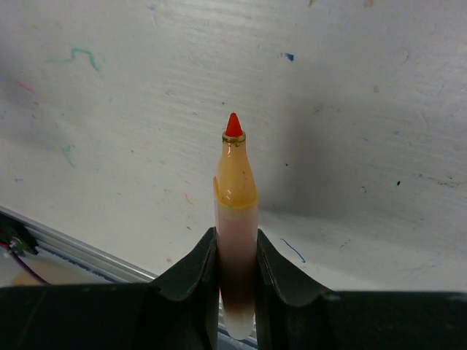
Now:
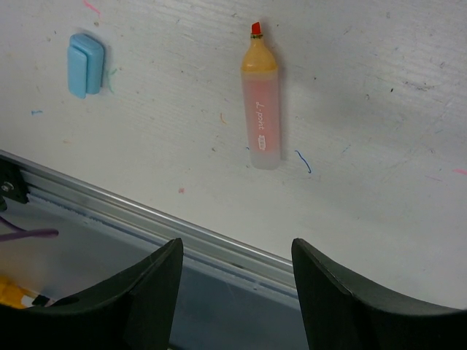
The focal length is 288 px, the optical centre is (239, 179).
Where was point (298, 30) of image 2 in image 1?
[252, 109]
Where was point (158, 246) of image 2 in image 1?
hidden
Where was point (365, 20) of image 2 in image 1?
[343, 95]
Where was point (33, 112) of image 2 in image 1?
[17, 180]
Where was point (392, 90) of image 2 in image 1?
[399, 183]
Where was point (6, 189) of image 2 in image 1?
[14, 244]
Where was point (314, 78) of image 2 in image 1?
[286, 164]
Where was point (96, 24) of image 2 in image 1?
[37, 103]
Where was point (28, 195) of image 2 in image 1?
[36, 247]
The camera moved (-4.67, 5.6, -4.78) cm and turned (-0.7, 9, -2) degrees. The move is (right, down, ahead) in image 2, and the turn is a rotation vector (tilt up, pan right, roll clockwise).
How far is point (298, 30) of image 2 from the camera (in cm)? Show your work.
In image 1: (252, 109)
Lens distortion: small
Corrected for the turn = (252, 109) rotated by (0.7, -9, 2) degrees = (209, 105)
Shift in x = 209 - 298 = -89 px
Pixels from centre = 209 - 239 = -30 px
Depth = (focal length · move right - pixels from centre · move ahead) / shift = (288 · (-4.67) - (-30) · (-4.78)) / (-89) = (-1344.96 - 143.4) / (-89) = -1488.36 / (-89) = 16.7 cm
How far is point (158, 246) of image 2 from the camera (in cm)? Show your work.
In image 1: hidden, so can't triangulate
Depth by eye ≈ 37.8 cm
